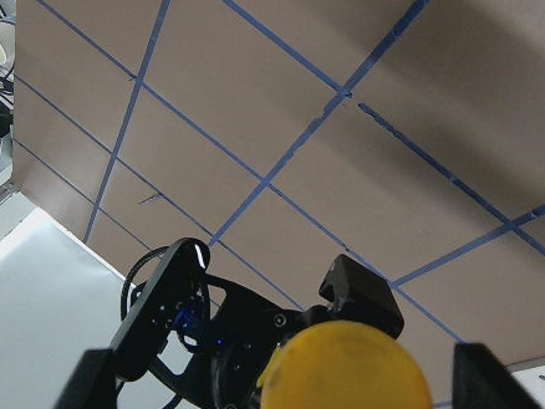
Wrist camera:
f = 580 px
Query: Along the viewing direction, how far away is the yellow cap at (344,389)?
[1] 6.9 cm [2] 13.6 cm
Result: 2
Query: Give the lateral move that would center the gripper on the yellow cap at (344,389). Answer in centimeters.
Result: 1.3 cm to the right
